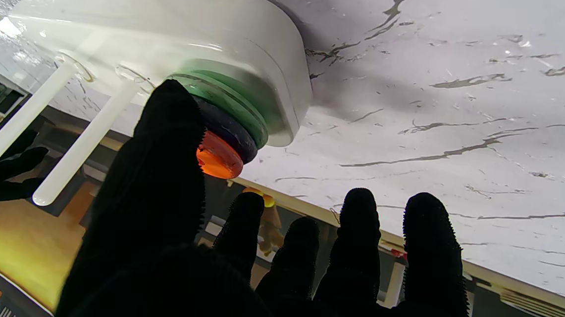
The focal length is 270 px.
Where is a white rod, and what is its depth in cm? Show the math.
Pixel: (62, 174)
Edge pixels: (38, 204), (133, 83)
Size in pixels = sqrt((133 - 38)**2 + (204 - 83)**2) = 154 px
True size ~ 8.4 cm
Distance from the camera = focal length * true size / size in pixels = 270 * 8.4 / 154 = 14.7 cm
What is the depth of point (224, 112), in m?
0.12
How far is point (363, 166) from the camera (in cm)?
22.2
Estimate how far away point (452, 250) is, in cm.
11.3
